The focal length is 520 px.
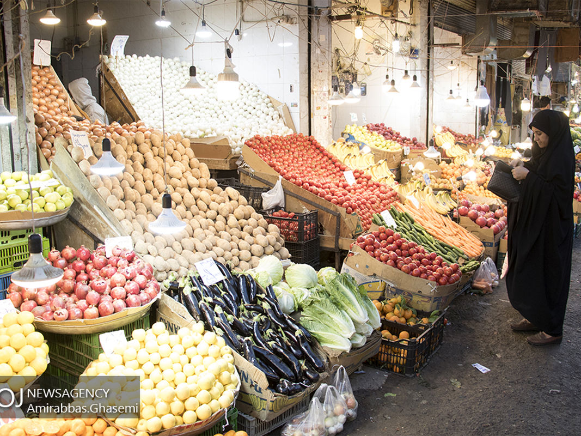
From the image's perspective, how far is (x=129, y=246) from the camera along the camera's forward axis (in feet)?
14.3

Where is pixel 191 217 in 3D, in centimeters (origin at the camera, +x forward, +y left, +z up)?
(549, 105, 1)

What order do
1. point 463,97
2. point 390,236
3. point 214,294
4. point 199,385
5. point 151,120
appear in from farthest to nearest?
point 463,97
point 151,120
point 390,236
point 214,294
point 199,385

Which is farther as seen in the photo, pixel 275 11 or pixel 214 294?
pixel 275 11

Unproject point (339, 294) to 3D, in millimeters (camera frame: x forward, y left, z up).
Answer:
(4377, -411, -638)

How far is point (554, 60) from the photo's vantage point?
18.6 metres

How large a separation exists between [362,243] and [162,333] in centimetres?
290

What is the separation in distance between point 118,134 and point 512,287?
4554 millimetres

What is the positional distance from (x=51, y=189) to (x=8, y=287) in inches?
37.2

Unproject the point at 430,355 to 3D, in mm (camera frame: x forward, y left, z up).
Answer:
(4914, -1321, -1289)

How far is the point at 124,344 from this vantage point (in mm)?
3381

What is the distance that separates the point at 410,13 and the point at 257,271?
10062 millimetres

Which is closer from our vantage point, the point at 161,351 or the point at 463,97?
the point at 161,351

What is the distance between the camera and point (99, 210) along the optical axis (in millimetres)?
4796

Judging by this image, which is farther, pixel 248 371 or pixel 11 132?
pixel 11 132

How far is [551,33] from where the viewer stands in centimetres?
1835

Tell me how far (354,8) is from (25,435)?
9.57m

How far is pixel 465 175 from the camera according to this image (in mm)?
9657

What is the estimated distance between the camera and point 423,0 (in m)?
12.6

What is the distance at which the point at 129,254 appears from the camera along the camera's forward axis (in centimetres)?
420

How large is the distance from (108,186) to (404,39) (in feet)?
33.2

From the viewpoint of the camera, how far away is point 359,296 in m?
4.47

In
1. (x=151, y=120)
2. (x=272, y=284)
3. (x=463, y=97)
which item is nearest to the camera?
(x=272, y=284)
